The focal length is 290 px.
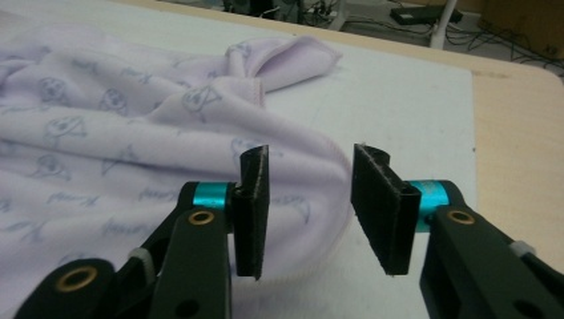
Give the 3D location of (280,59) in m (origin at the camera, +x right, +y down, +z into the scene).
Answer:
(-0.001, -0.093, 0.264)

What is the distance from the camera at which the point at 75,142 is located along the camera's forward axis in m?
0.17

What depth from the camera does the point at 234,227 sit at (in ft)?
0.25

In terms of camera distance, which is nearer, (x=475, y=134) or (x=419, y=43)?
(x=475, y=134)

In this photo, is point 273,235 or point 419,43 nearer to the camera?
point 273,235

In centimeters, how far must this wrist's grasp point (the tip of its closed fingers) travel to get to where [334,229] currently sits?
6.4

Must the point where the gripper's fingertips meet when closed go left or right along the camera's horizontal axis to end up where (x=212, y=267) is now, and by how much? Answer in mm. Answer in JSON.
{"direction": "left", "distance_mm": 22}

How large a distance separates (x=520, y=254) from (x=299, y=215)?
0.11 metres

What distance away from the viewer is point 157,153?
16.5 centimetres

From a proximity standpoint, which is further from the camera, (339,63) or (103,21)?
(103,21)

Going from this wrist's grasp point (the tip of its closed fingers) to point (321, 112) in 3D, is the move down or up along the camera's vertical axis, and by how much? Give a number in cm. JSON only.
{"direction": "up", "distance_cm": 4.9}

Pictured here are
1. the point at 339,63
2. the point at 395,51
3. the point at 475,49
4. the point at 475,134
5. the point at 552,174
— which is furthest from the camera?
the point at 475,49

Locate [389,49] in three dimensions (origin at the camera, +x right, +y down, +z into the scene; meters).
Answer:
(0.127, -0.130, 0.338)

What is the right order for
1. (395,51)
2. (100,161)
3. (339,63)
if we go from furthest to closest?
(395,51) > (339,63) > (100,161)

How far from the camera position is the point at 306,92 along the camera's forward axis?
0.26 m

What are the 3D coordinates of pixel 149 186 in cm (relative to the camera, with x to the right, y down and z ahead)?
(-7.7, 1.6, 16.9)

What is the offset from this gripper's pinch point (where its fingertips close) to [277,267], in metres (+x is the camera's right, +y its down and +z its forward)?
(-0.011, 0.049, 0.041)

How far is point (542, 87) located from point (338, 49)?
0.22 metres

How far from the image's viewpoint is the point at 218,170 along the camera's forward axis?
6.53 inches

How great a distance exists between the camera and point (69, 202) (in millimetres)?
167

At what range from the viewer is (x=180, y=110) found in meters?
0.17

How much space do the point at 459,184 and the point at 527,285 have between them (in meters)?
0.16

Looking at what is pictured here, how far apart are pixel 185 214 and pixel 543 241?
8.12 inches

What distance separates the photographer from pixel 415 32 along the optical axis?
1788 mm

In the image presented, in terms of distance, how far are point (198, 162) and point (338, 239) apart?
91 mm

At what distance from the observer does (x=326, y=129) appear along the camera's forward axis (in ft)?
0.75

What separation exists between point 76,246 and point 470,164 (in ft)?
0.81
